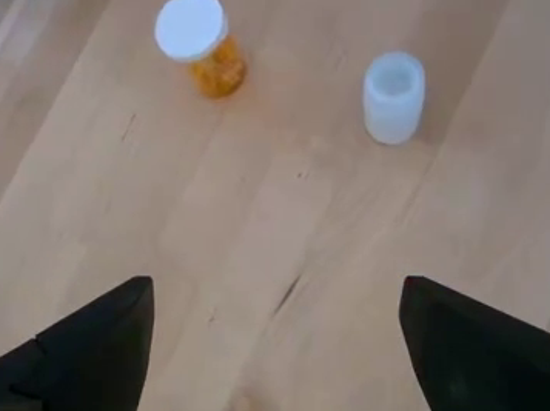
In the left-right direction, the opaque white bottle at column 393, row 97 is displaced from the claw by 3 inches right.
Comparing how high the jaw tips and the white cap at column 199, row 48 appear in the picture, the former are lower.
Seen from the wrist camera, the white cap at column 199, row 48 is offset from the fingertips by 1 inch left.
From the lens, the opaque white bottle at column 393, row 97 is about 10 inches away.
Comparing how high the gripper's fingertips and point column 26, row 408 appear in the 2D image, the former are higher.
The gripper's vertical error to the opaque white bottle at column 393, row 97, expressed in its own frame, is 1 inch up.
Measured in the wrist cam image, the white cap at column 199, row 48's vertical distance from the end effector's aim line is 2 inches up.
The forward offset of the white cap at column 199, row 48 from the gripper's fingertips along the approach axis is 9 inches.
